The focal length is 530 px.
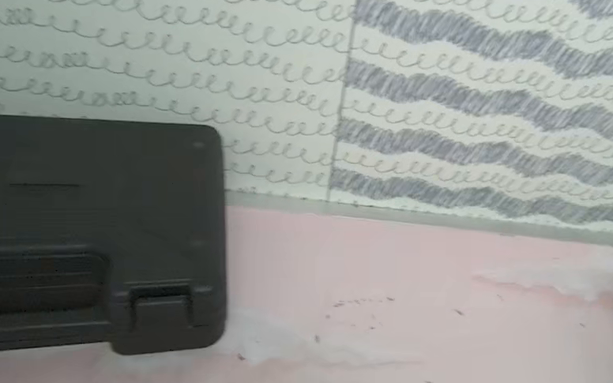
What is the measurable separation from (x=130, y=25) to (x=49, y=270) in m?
0.186

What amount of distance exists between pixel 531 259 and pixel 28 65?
0.469 meters

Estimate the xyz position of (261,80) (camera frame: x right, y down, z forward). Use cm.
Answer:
(-3.3, -8.9, 48.4)

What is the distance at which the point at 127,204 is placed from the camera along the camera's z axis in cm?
42.4

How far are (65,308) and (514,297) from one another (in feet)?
1.151

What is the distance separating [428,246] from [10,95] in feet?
1.230

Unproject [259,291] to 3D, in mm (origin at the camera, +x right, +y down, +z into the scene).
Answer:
(-34, 77, 457)

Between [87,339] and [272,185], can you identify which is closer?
[87,339]

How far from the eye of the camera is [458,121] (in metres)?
0.490

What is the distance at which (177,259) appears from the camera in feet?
1.269

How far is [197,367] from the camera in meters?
0.401

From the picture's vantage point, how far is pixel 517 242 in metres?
0.523

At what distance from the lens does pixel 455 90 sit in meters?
0.471

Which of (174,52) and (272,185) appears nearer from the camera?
(174,52)

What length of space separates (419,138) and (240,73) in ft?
0.552

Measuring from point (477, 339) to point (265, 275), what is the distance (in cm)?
18.6

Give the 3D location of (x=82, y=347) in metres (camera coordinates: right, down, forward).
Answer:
(-0.146, 0.101, 0.409)

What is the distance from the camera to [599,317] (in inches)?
17.88

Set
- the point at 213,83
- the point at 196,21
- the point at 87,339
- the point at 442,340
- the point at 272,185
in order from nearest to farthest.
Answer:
the point at 87,339 → the point at 442,340 → the point at 196,21 → the point at 213,83 → the point at 272,185

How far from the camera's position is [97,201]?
423mm

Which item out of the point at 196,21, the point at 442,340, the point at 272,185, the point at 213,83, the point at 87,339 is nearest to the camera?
the point at 87,339

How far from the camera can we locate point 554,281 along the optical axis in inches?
19.11
